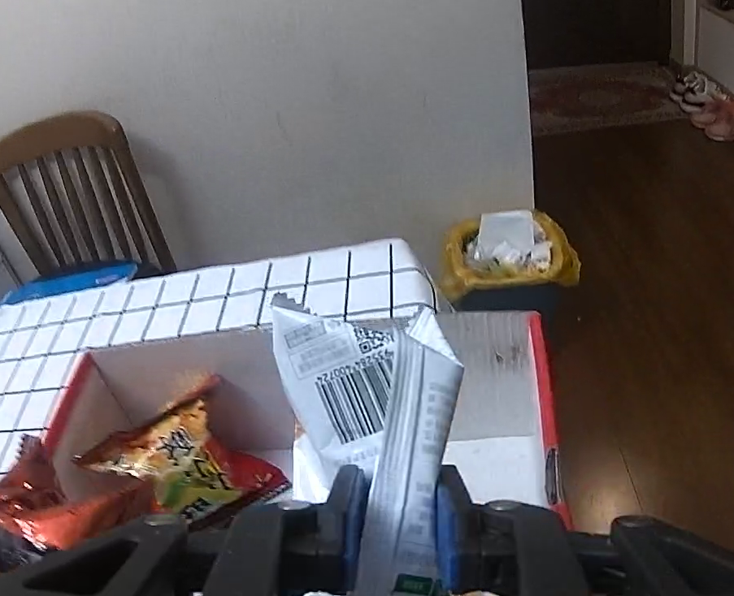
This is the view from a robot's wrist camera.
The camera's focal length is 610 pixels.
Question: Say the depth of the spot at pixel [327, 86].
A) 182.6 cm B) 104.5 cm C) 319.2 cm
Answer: B

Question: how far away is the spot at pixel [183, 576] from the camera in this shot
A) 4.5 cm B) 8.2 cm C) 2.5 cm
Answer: B

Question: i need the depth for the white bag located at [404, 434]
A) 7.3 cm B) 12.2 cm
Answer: B

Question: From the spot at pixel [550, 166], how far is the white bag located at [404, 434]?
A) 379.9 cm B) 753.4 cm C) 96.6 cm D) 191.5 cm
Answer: D

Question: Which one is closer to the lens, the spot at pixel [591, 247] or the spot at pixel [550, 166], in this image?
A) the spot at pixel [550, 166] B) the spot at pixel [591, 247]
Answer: B

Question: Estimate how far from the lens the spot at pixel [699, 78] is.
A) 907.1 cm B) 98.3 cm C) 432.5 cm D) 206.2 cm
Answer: D

